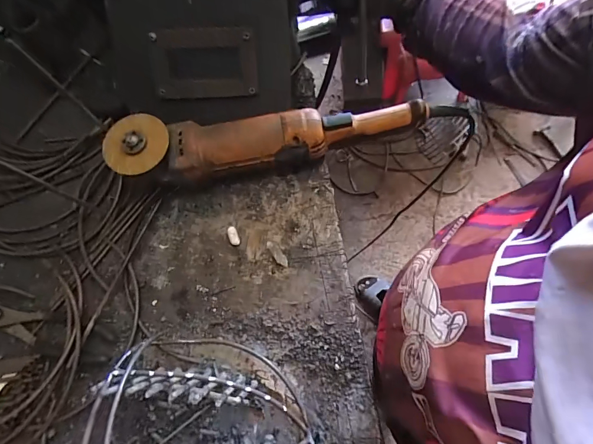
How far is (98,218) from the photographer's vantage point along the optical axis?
46.9 cm

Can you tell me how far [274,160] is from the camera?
1.392ft

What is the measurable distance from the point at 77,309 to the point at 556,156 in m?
1.58

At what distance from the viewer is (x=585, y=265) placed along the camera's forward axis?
0.551 feet

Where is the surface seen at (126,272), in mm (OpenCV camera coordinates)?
(-214, 64, 438)

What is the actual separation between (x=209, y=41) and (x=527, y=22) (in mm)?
347

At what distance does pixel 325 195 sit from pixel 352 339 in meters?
0.18

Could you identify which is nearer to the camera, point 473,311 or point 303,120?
point 473,311

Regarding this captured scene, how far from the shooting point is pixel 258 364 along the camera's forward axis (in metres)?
0.40

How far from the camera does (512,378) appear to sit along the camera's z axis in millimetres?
218

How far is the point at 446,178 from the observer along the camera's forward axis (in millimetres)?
1376

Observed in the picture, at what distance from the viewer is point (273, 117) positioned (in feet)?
1.35

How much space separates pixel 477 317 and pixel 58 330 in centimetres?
45.5

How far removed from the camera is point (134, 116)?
398 millimetres

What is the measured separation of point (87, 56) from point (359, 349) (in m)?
0.58

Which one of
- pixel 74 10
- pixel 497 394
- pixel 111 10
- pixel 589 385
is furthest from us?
pixel 74 10

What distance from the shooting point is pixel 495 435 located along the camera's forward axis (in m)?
0.22

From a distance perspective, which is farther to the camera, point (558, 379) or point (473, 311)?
point (473, 311)

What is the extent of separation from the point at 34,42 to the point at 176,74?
0.736 ft

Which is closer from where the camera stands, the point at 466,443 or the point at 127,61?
the point at 466,443

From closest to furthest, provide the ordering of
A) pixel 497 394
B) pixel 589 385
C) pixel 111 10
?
pixel 589 385 < pixel 497 394 < pixel 111 10

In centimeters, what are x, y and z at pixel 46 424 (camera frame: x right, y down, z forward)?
(-27.4, 22.2, 38.3)

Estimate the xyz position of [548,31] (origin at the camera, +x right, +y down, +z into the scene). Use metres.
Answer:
(0.217, -0.164, 0.300)
